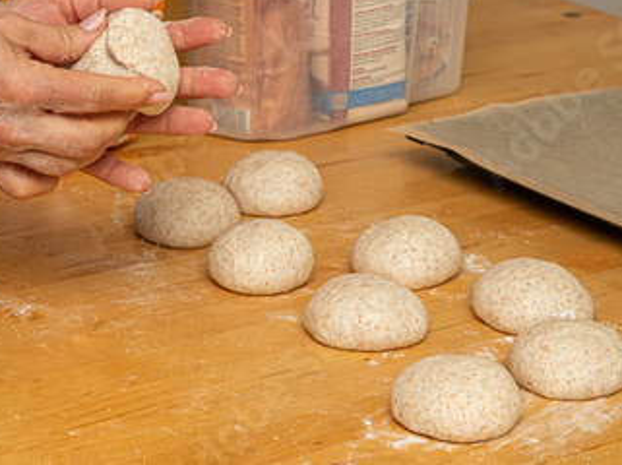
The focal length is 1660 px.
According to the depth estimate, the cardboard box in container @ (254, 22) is 114 centimetres from the camera.
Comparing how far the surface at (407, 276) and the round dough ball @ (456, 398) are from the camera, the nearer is the round dough ball @ (456, 398).
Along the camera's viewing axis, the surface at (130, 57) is 98 centimetres out.
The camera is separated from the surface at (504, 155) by 111 centimetres.
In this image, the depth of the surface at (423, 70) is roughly 126 centimetres.
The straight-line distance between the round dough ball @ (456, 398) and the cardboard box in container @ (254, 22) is 38 centimetres.
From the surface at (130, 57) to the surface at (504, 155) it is 28 centimetres.
